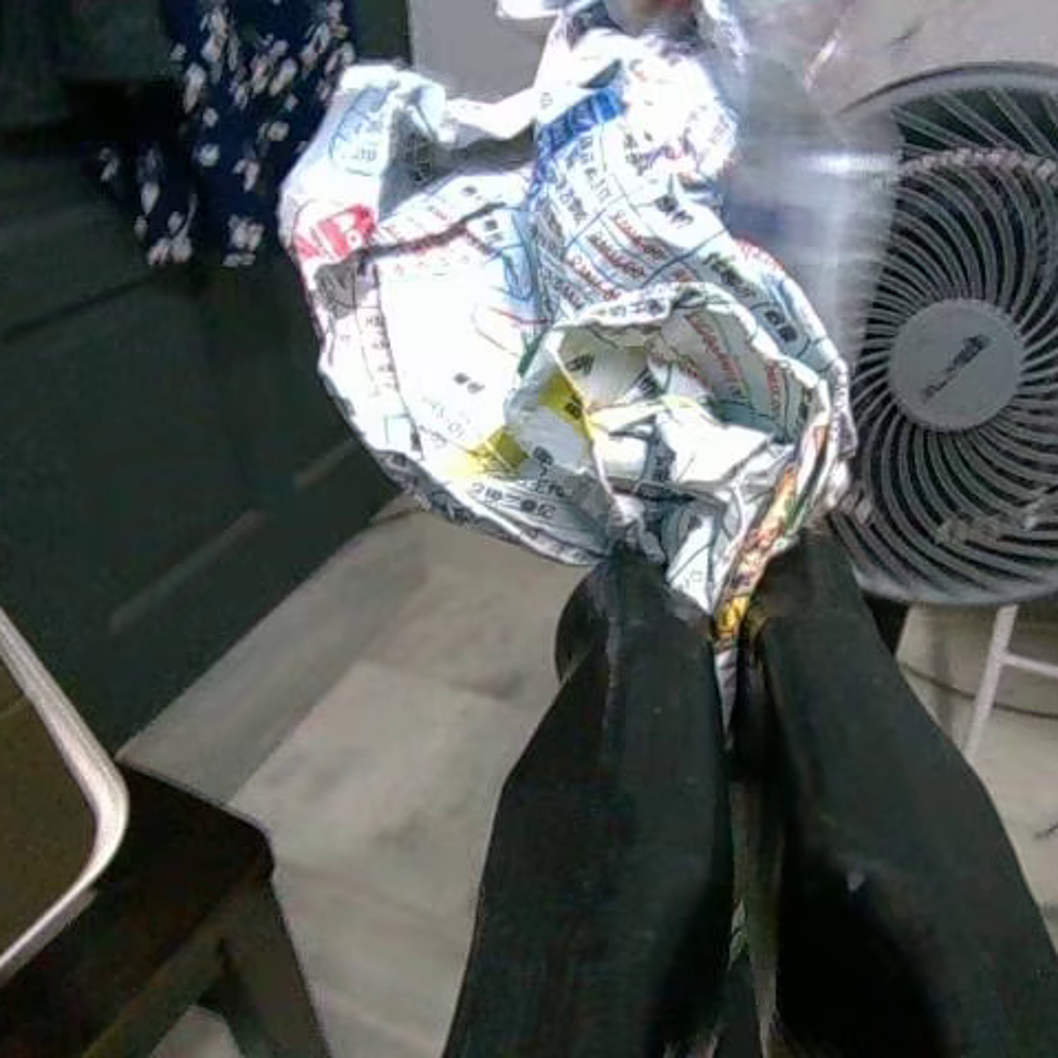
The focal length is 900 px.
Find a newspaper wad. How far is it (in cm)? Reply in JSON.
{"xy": [587, 373], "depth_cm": 9.2}
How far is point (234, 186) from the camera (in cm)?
84.0
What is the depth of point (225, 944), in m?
0.477
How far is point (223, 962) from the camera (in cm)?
48.8
